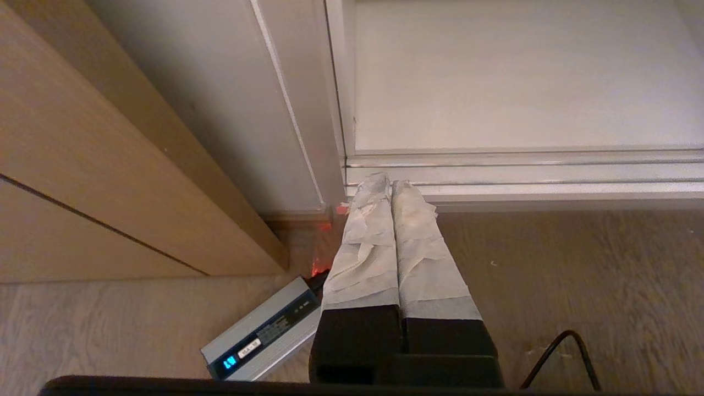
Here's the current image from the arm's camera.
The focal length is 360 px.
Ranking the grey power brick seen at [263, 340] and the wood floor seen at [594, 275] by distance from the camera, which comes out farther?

the wood floor

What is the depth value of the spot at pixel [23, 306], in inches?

around 25.6 inches

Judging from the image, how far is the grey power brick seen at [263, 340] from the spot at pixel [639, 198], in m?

around 0.782 metres

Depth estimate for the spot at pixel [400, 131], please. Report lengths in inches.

around 27.9 inches

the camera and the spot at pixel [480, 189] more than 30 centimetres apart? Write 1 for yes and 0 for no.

1

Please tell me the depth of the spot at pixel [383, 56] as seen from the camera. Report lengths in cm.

around 77.4 centimetres

